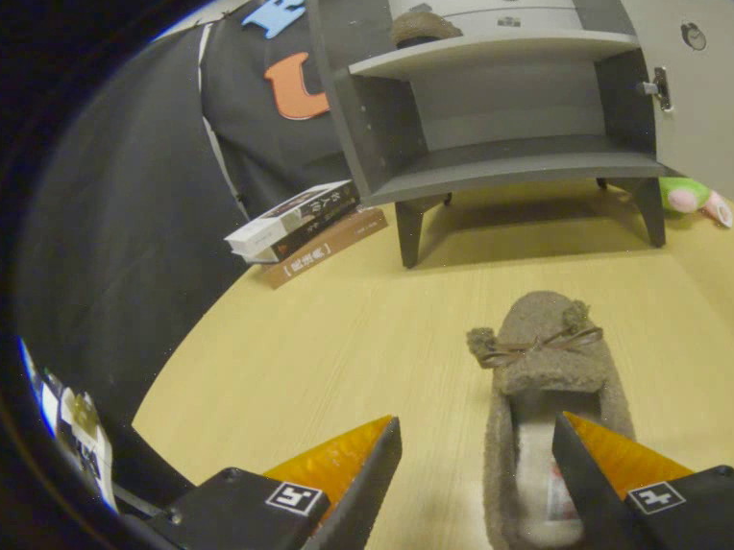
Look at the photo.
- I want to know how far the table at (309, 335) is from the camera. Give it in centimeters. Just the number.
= 40.1
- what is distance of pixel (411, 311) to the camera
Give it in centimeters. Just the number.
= 36.1
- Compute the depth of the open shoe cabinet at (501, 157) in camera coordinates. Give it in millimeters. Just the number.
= 350
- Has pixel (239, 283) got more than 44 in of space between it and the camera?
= no
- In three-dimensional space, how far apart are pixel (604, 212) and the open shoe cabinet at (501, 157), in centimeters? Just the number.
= 23.1
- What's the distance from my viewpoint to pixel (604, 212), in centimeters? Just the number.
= 40.4
